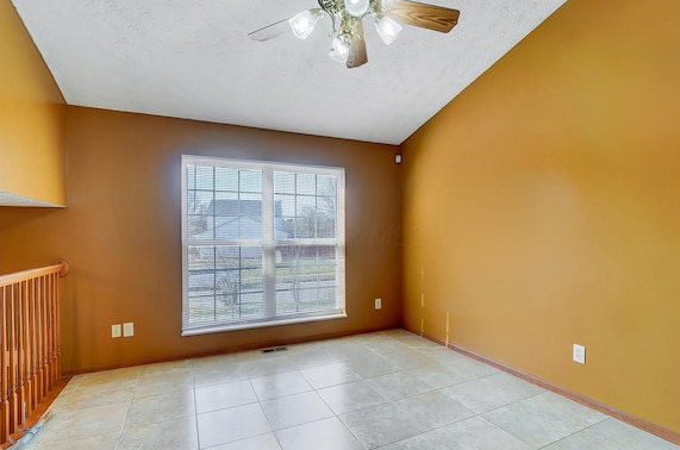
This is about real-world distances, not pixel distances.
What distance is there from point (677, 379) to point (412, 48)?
273 centimetres

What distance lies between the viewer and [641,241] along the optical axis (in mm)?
1986

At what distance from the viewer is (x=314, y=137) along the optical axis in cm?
386

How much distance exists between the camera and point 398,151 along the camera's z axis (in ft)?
14.1

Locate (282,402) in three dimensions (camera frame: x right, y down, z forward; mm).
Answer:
(-399, 1252, 2393)

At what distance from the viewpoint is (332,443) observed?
1.90m

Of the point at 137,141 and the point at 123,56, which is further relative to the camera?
the point at 137,141

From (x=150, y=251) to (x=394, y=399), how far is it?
2.47 m

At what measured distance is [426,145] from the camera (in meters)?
3.82

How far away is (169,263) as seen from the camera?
10.7 ft

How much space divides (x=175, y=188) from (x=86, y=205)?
2.30 ft

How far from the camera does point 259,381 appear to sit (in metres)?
2.75

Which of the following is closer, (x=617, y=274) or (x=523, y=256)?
(x=617, y=274)

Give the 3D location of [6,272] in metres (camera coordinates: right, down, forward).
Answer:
(-2.60, 0.37, 2.77)

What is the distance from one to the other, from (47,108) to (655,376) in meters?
4.29

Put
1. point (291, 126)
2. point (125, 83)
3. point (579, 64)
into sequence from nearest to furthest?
1. point (579, 64)
2. point (125, 83)
3. point (291, 126)

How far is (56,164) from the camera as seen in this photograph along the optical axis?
8.94 feet

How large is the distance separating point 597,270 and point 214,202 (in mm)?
3257

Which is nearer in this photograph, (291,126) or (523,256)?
(523,256)

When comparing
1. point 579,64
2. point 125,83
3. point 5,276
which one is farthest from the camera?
point 125,83

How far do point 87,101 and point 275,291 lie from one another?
2.35 m

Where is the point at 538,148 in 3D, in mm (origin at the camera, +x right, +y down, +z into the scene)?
(1529, -587, 2605)

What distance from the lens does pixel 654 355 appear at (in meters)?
1.92
